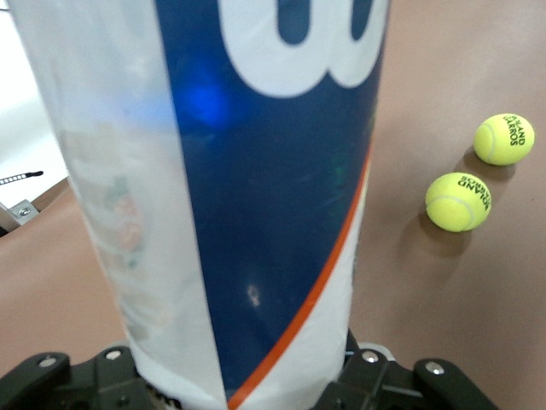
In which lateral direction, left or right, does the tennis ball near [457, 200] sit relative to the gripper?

Right

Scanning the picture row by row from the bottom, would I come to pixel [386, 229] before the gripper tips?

No

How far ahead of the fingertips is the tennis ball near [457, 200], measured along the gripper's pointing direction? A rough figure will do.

Around 8 inches

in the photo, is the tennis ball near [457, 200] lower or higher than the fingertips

Higher

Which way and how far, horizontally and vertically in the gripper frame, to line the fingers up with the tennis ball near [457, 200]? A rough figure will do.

8 inches to the right, 2 inches up

